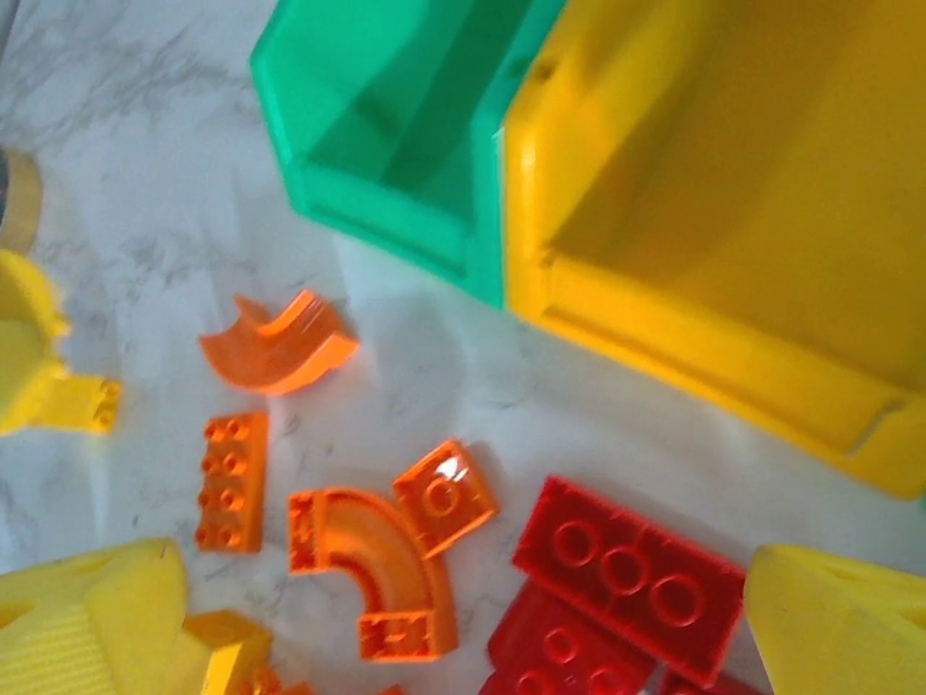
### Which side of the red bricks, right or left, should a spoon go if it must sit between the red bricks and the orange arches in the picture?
left

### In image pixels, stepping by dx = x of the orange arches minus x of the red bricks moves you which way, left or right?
left

